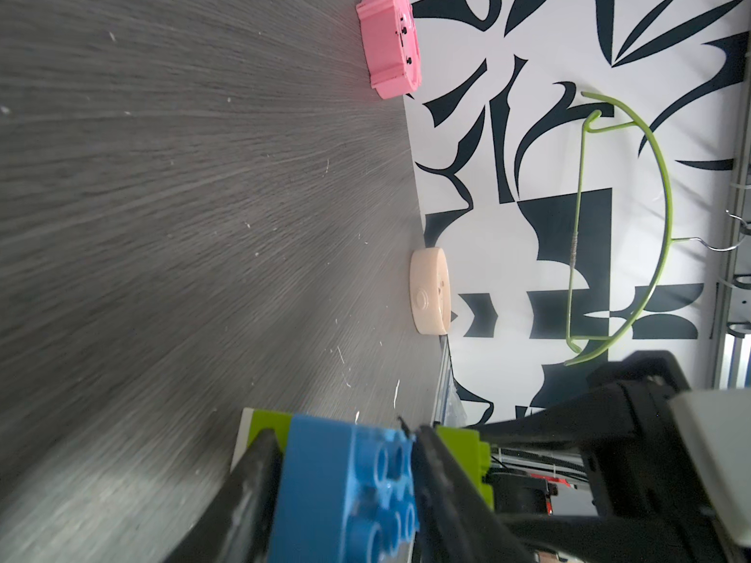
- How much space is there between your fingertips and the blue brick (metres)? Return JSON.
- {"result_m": 0.021}
